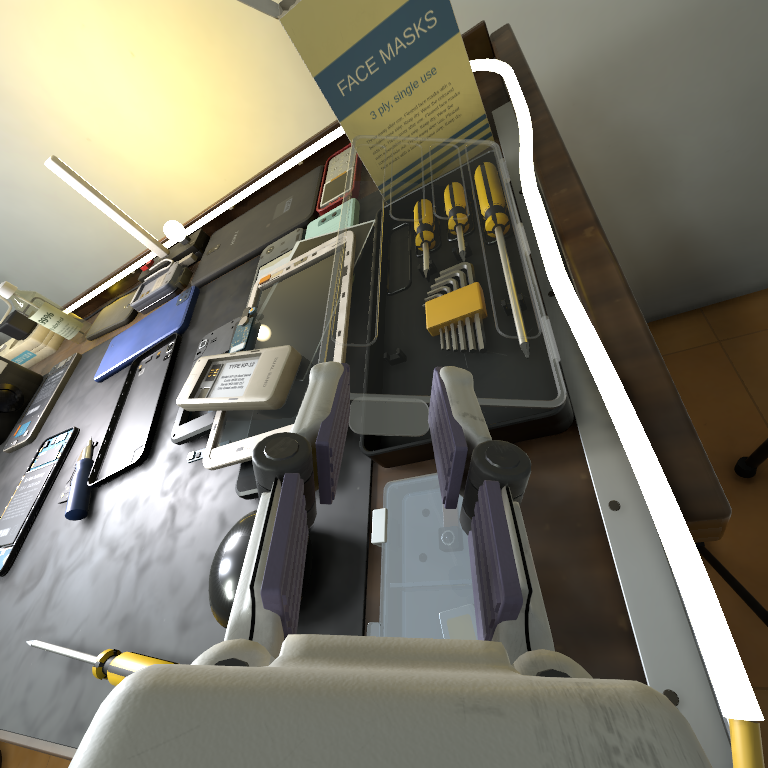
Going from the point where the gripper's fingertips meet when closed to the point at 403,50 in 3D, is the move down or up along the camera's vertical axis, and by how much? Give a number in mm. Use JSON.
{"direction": "up", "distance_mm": 227}

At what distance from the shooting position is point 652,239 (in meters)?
0.769

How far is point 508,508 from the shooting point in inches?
3.51

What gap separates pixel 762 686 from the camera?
1.933 feet

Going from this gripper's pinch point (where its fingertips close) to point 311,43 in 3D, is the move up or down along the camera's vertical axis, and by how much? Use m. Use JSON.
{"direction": "up", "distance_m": 0.223}

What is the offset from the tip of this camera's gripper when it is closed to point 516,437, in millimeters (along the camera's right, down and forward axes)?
(56, 12, 39)

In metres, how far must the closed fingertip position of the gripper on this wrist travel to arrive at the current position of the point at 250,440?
0.147

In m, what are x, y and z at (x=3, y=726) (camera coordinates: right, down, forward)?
(-0.247, 0.222, 0.259)

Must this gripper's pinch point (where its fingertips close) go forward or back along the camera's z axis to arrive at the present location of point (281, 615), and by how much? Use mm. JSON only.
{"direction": "back", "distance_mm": 61}

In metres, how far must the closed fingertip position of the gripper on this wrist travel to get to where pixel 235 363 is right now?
0.196

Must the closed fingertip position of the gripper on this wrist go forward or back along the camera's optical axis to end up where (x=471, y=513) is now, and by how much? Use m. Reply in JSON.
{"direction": "back", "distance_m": 0.029}

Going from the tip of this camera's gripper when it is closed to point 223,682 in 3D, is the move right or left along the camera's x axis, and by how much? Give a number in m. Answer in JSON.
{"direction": "left", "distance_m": 0.021}

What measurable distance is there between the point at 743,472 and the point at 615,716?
90.0 centimetres

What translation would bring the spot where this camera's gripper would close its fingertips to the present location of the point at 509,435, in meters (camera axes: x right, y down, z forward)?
(0.052, 0.011, 0.038)

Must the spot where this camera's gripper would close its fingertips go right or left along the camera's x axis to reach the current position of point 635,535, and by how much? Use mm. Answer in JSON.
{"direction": "right", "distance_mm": 84}

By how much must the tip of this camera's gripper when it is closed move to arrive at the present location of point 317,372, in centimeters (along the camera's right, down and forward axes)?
(-2.4, -1.5, -0.2)

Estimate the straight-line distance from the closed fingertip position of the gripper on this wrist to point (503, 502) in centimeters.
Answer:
5.4

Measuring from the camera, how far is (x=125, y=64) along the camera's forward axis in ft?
1.848

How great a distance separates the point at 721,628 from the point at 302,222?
1.353 feet

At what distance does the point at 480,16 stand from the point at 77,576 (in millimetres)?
739
